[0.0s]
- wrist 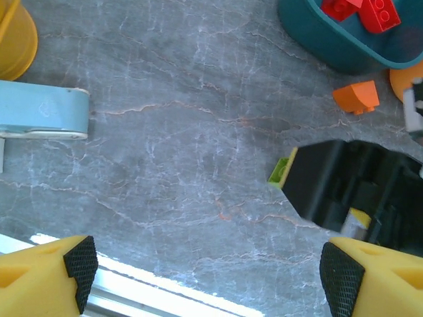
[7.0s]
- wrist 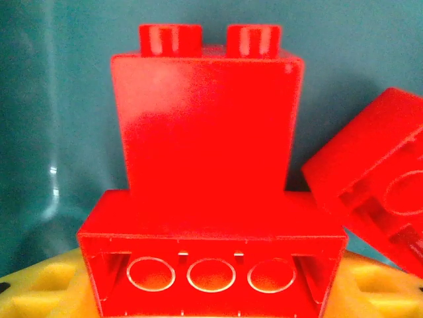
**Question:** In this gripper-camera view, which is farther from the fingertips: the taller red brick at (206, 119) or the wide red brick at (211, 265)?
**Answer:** taller red brick

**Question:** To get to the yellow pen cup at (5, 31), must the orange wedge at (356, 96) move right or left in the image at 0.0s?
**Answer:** left

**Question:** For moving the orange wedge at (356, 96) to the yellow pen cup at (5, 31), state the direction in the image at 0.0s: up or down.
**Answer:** up

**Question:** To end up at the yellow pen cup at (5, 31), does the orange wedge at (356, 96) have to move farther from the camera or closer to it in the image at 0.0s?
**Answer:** closer

